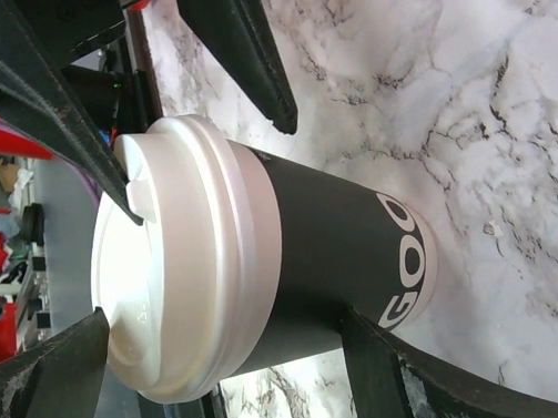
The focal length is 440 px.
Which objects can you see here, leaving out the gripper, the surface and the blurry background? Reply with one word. Cup
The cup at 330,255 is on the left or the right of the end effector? right
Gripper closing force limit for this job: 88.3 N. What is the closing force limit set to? 88.3 N
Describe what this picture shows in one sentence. A black and white paper cup with a white lid lies on its side on a marble-patterned surface, with black gripper fingers around it.
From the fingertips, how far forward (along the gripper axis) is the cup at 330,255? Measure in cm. 0.9 cm
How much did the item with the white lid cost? Can't tell from the photo.
